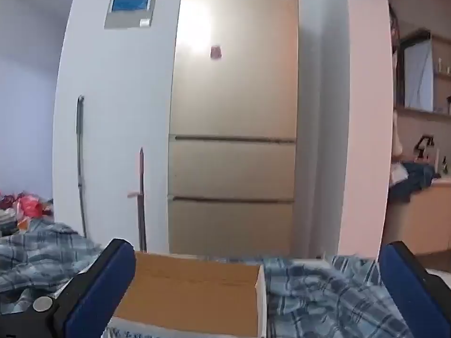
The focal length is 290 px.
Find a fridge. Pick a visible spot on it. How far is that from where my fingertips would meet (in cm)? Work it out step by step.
Where the fingertips would meet: at (257, 238), depth ≈ 12.9 cm
Fridge: at (236, 46), depth ≈ 114.6 cm
Forward = object depth - fingertip depth = 114.6 - 12.9 = 101.7 cm
Right of the fingertips ≈ -7.8 cm
Down from the fingertips ≈ -50.0 cm
Straight-line distance = sqrt(forward^2 + right^2 + down^2) = sqrt(101.7^2 + (-7.8)^2 + (-50.0)^2) = 113.6 cm
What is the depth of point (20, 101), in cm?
241.9
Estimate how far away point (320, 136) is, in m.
1.67
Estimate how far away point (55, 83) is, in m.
3.01
